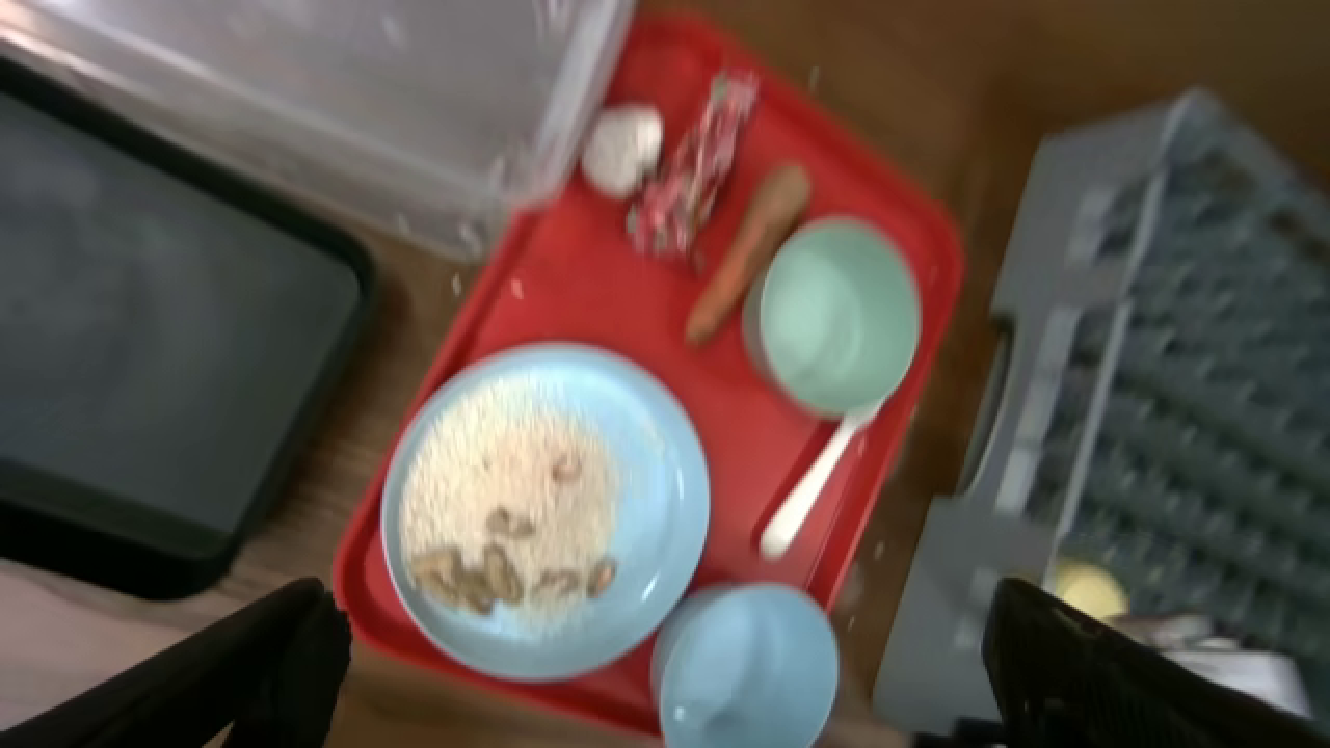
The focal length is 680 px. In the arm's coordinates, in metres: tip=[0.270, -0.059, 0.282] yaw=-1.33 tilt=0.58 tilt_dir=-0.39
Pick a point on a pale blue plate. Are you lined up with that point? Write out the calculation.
Pale blue plate: pixel (597, 385)
Going straight down, the gripper lands at: (470, 437)
Error right in the image ≈ 0.071 m
Error up in the image ≈ 0.029 m
Image right, in the arm's axes = (cos(yaw), sin(yaw)) = (cos(-1.33), sin(-1.33)) = (0.238, -0.971)
Image up, in the arm's axes = (-sin(yaw), cos(yaw)) = (0.971, 0.238)
Move = error right × image right + error up × image up = 0.071 × (0.238, -0.971) + 0.029 × (0.971, 0.238) = (0.045, -0.062) m
Goal = tip + move = (0.270, -0.059) + (0.045, -0.062) = (0.315, -0.121) m
Length of the move = √(0.045² + (-0.062)²) = 0.077 m
Lined up (within 0.02 m)? 0.077 ≥ 0.02, so no
